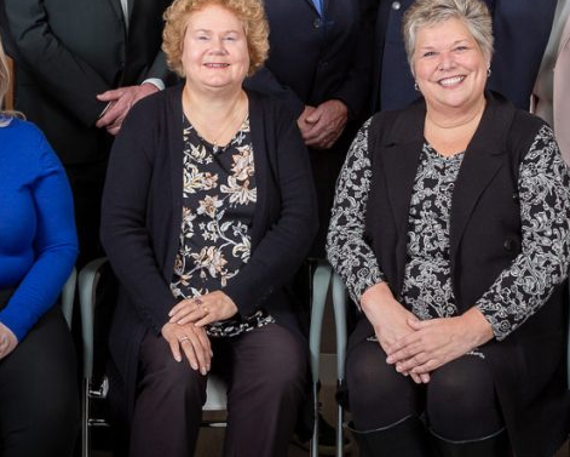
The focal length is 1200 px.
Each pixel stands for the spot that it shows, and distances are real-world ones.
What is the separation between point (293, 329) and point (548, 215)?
682 millimetres

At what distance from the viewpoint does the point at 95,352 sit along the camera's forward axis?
302 cm

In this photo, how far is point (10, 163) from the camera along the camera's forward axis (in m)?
2.90

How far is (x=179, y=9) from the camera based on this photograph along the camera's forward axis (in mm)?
3008

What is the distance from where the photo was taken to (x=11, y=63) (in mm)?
4609

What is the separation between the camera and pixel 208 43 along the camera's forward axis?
293 cm

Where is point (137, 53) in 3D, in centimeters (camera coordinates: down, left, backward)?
(-53, 45, -365)

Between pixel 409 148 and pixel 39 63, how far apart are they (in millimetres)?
1180

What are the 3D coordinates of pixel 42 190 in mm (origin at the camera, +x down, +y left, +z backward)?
(-92, 586, -2945)

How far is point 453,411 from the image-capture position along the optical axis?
107 inches

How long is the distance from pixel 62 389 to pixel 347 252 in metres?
0.74

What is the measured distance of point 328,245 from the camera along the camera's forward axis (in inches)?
118

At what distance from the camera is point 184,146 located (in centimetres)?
297

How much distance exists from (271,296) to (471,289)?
504mm

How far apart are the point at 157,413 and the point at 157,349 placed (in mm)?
152

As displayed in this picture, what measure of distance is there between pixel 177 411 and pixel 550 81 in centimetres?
159

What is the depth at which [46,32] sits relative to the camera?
11.5 feet

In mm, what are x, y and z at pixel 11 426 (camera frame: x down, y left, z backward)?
(433, 601, -2701)
